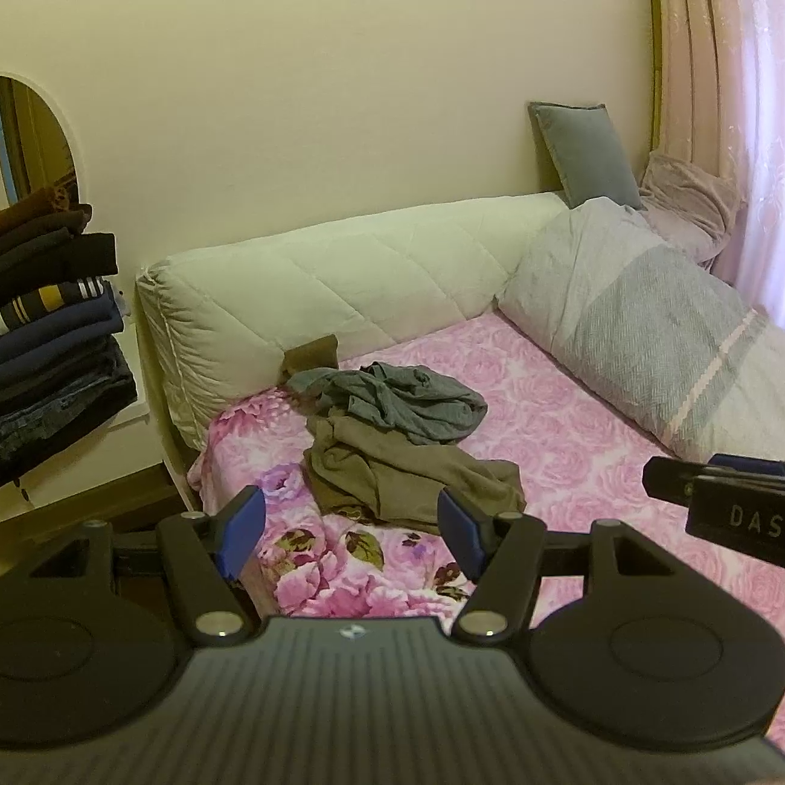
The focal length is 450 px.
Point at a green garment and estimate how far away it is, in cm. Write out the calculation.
Location: (358, 467)
Opposite edges: (304, 457), (522, 495)
Span in the image = √((522 - 304)² + (495 - 457)²) = 221 px
Physical span ≈ 35.0 cm
Depth = focal length × physical span / span in the image = 450 × 35.0 / 221 = 71.3 cm
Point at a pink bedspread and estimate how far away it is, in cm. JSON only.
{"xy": [579, 459], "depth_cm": 73.6}
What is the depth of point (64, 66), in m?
0.59
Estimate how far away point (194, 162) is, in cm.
83.8
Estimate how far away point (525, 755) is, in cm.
3.5
